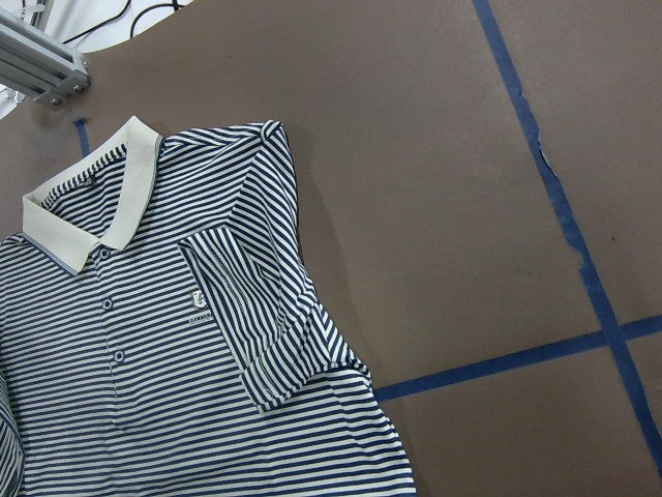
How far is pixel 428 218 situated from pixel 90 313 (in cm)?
33.2

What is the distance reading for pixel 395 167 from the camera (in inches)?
14.60

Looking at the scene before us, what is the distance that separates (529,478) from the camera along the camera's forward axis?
308 mm

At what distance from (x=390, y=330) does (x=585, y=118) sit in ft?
0.66

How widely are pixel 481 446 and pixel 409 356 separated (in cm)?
7.5

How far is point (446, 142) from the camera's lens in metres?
0.36

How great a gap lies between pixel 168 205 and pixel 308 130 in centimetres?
15.0

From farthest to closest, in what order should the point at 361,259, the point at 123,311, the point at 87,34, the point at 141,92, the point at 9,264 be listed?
1. the point at 87,34
2. the point at 9,264
3. the point at 141,92
4. the point at 123,311
5. the point at 361,259

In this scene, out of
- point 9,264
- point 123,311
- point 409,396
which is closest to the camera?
point 409,396

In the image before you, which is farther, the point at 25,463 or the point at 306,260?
the point at 25,463

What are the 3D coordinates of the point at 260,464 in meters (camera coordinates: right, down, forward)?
(-0.056, 0.170, 0.374)

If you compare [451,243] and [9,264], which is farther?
[9,264]

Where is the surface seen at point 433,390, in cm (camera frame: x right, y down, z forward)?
(7.2, 10.1, 33.7)

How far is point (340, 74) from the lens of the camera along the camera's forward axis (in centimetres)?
40.0

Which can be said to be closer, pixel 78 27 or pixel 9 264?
pixel 9 264

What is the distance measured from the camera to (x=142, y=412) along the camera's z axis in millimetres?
420

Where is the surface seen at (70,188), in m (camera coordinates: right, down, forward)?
(-0.262, -0.058, 0.480)

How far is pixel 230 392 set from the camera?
0.39 m

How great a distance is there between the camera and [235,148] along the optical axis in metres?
0.42

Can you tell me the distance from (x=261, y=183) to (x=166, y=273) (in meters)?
0.13

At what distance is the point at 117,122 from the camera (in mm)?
486

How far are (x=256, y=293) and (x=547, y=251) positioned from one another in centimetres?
22.2

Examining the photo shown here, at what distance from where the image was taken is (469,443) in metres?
0.32
